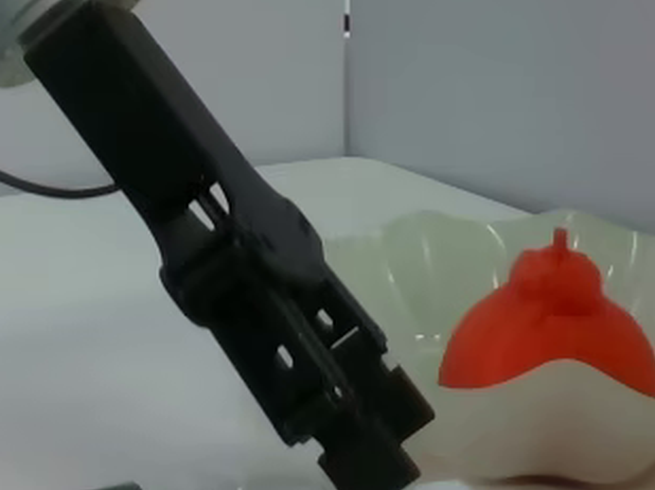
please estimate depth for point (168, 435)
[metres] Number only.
0.519

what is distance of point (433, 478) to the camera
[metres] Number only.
0.484

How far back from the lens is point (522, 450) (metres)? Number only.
0.460

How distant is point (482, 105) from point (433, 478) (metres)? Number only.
0.465

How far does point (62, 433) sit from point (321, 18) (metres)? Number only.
0.558

